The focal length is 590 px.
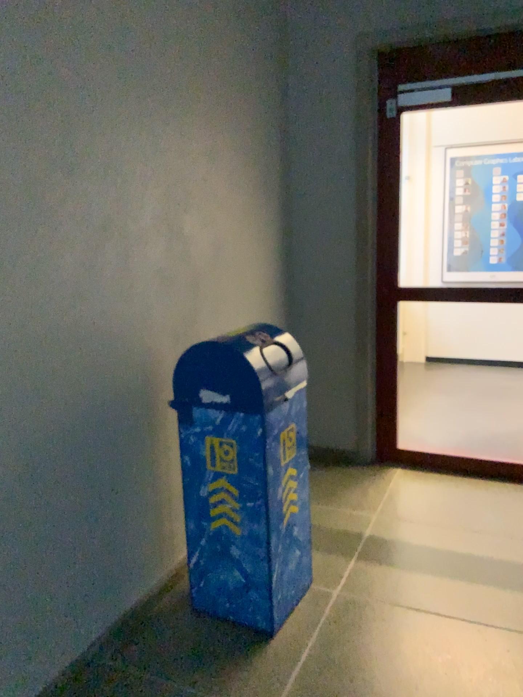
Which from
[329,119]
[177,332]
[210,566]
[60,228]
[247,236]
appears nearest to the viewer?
[60,228]

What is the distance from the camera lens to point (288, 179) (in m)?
3.48

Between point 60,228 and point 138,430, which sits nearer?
point 60,228

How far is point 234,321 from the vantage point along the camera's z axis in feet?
9.73

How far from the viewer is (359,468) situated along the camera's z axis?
359cm

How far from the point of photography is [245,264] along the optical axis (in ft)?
10.0

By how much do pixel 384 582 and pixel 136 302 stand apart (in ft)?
4.98

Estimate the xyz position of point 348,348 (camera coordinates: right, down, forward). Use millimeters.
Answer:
(536, 47, 3562)

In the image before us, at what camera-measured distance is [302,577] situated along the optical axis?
2.36 meters

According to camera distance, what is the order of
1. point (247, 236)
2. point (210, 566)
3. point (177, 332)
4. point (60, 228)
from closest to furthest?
point (60, 228) → point (210, 566) → point (177, 332) → point (247, 236)

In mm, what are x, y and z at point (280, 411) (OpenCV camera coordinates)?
(71, 247, 2059)

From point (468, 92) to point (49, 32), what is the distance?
222cm

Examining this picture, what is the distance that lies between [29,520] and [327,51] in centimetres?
285

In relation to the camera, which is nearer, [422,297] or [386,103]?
[386,103]

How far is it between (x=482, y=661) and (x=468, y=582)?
437mm

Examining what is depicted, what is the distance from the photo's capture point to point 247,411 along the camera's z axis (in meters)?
2.02

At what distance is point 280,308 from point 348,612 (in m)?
1.79

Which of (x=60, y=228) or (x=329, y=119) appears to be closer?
(x=60, y=228)

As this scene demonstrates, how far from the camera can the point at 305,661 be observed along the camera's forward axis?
200 cm

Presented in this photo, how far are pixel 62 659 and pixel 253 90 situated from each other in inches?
105

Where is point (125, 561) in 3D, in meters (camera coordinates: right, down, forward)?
(-0.51, 0.84, 2.23)

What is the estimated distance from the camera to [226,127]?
2.79 meters

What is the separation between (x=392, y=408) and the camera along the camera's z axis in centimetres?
357
